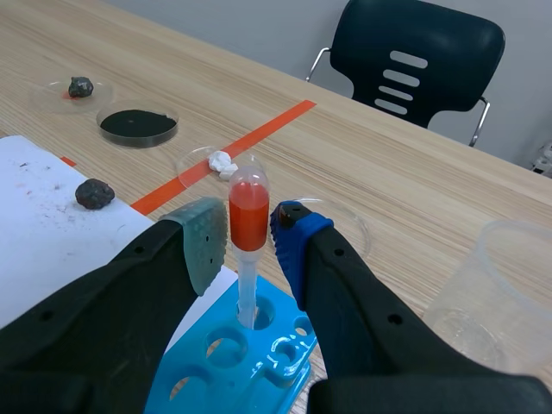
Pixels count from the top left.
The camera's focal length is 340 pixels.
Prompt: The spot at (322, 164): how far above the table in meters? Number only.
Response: 0.000

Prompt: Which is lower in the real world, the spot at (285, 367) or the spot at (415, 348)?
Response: spot at (285, 367)

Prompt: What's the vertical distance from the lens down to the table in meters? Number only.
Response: 0.220

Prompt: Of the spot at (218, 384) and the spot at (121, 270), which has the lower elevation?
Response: spot at (218, 384)

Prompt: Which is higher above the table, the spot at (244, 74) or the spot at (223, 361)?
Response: spot at (223, 361)

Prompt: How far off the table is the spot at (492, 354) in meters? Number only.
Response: 0.049

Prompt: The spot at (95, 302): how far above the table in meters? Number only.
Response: 0.158

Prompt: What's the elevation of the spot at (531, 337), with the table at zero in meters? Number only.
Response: 0.078

